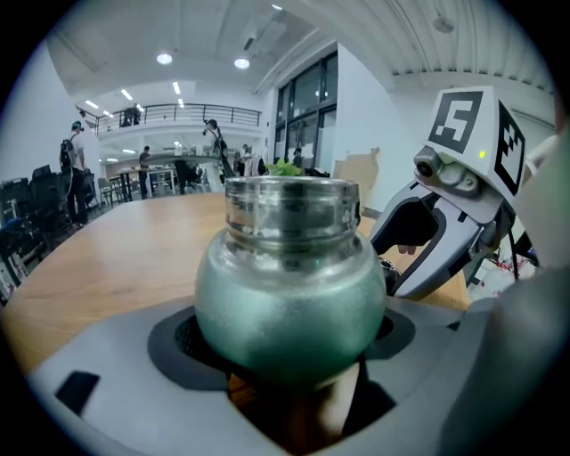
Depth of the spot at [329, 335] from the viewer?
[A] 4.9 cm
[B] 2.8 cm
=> [A]
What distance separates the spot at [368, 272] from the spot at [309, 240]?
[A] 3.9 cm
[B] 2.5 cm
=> [A]
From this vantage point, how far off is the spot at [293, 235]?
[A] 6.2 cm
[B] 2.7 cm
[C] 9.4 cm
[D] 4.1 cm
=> [A]
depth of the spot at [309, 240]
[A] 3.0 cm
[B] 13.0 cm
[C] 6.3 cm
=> [C]
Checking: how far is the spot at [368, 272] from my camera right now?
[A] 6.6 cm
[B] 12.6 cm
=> [A]
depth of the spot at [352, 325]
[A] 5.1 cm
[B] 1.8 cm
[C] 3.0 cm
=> [A]
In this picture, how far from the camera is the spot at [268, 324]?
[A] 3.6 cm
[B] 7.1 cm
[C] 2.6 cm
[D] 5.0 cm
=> [D]
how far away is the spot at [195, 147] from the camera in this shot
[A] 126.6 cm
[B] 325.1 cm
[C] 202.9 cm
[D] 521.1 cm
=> [A]
